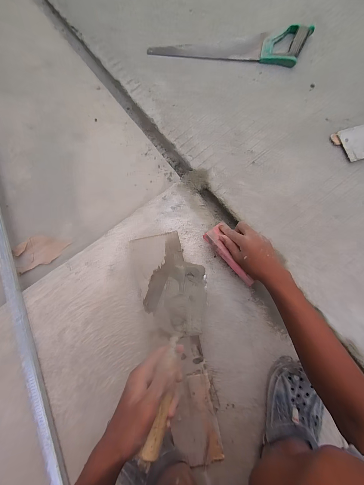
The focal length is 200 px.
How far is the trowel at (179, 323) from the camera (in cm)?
33.5
